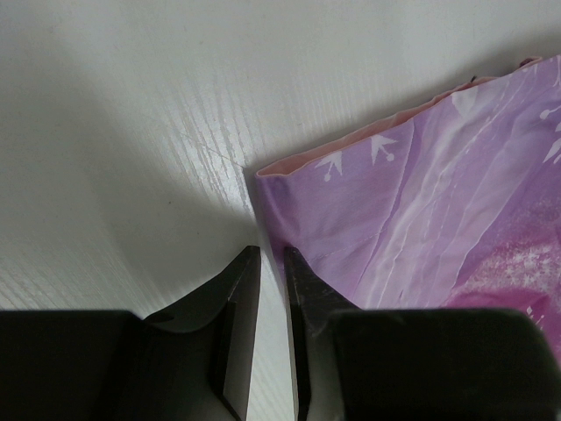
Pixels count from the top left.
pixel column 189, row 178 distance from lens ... 12.6 cm
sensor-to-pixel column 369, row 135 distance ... 15.2 cm
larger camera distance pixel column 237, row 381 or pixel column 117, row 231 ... Pixel column 117, row 231
